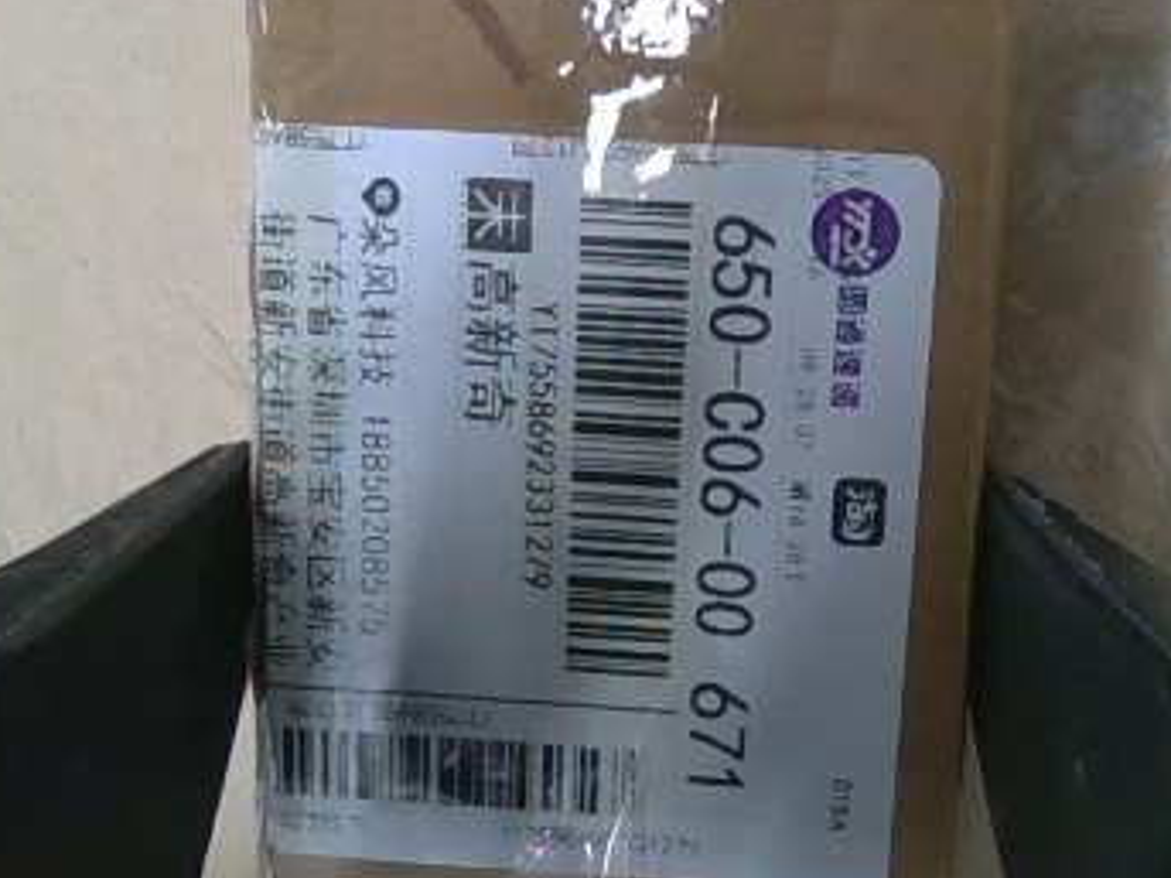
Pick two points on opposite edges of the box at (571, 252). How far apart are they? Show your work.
Real span ≈ 6.9 cm
Edges: (257, 252), (991, 252)
Span in the image = 991 − 257 = 734 px
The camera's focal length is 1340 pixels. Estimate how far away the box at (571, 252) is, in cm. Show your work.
Depth = focal length × real span / span in the image = 1340 × 6.9 / 734 = 12.6 cm
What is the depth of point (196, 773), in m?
0.120
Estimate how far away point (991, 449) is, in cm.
19.2
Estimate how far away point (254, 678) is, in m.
0.131
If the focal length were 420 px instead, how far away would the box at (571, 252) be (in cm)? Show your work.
Depth = focal length × real span / span in the image = 420 × 6.9 / 734 = 3.9 cm
